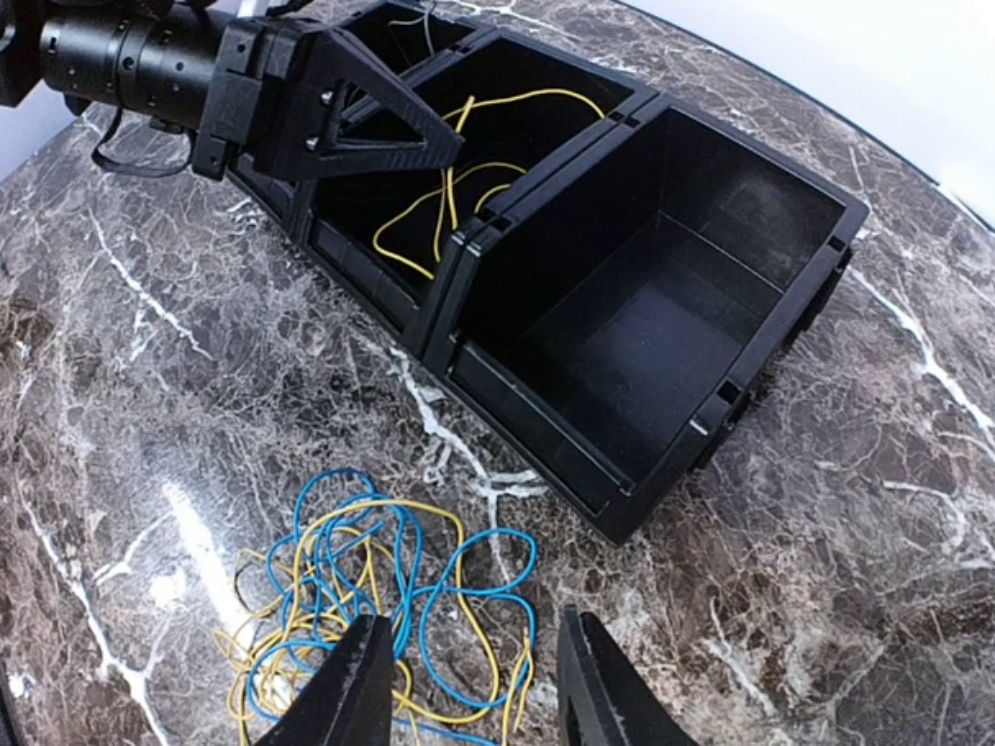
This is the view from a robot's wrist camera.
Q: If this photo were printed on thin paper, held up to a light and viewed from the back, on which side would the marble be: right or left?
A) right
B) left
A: A
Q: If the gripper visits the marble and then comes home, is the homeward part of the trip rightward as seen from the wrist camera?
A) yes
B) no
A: A
